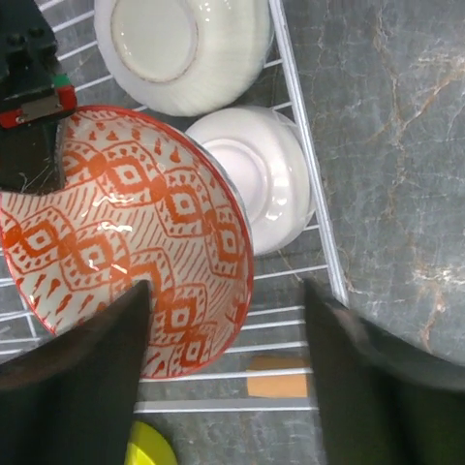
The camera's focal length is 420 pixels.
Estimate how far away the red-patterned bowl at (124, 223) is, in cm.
18.5
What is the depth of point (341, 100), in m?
0.30
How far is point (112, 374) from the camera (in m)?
0.10
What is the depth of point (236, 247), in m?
0.17
